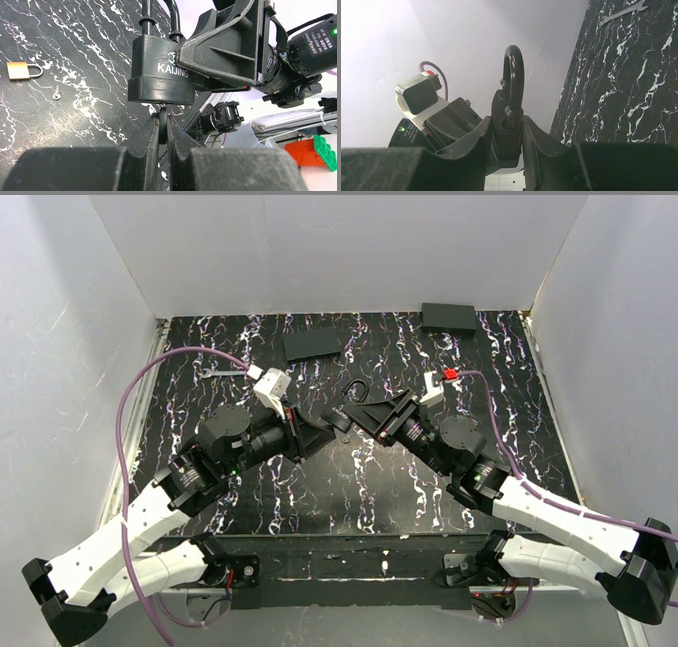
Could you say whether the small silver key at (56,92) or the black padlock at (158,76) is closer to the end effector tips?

the black padlock

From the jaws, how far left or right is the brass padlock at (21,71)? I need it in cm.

28.9 cm left

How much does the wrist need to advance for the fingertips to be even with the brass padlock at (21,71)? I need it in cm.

17.9 cm

